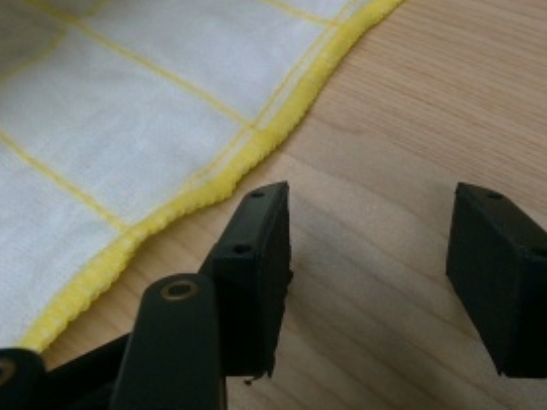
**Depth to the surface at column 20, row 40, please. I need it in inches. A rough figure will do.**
around 7 in

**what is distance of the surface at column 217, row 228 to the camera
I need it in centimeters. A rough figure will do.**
around 12 cm

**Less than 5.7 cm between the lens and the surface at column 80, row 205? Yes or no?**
no

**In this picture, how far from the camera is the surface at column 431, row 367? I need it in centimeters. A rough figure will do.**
around 10 cm

